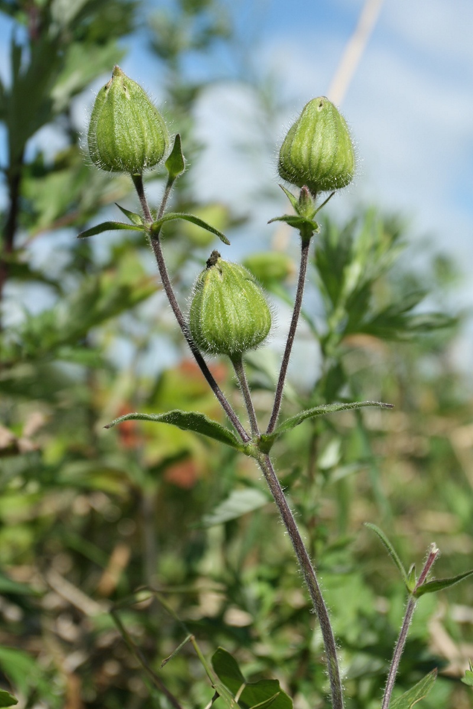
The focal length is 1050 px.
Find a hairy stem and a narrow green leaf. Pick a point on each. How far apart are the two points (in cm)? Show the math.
Hairy stem: at (178, 311), depth ≈ 20.9 cm
Narrow green leaf: at (185, 425), depth ≈ 20.1 cm
Offset in the image plane ≈ 2.2 cm
Depth offset = 20.9 - 20.1 = 0.8 cm
Distance = √(offset in the image plane² + depth offset²) = √(2.2² + 0.8²) = 2.3 cm
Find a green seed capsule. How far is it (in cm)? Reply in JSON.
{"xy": [126, 127], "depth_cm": 20.9}
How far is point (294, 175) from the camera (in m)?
0.220
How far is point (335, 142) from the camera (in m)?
0.217
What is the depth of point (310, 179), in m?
0.220
